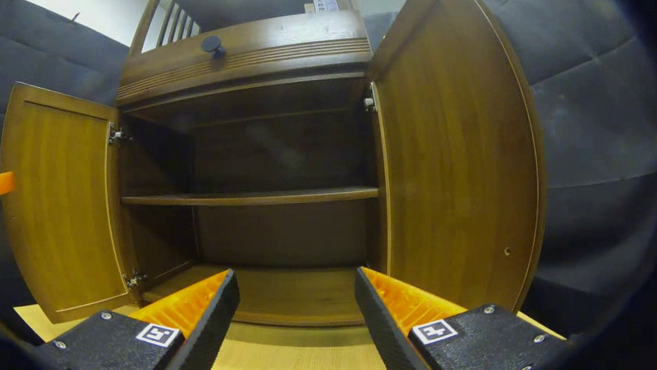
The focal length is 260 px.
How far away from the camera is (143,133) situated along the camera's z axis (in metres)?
0.471

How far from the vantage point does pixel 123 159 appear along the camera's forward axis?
409 millimetres

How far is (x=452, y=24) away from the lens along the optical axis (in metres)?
0.135

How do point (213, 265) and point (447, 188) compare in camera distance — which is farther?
point (213, 265)

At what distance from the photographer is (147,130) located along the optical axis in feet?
1.596

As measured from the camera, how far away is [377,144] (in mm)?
380

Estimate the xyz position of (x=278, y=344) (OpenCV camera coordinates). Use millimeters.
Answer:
(-89, 390, 421)

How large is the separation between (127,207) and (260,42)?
0.497 metres

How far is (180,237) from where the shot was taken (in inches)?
25.11

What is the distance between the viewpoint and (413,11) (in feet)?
0.568

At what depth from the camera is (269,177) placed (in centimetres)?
70.1

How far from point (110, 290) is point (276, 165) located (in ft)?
1.925

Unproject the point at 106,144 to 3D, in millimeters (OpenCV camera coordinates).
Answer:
(-461, -82, 362)

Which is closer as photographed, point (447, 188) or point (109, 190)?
point (447, 188)

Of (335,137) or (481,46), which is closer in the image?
(481,46)

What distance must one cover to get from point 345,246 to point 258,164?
1.258 feet

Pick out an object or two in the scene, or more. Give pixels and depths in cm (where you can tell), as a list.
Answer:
- cabinet (57,200)
- shelf (252,197): 39.8 cm

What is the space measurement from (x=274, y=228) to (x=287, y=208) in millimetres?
82
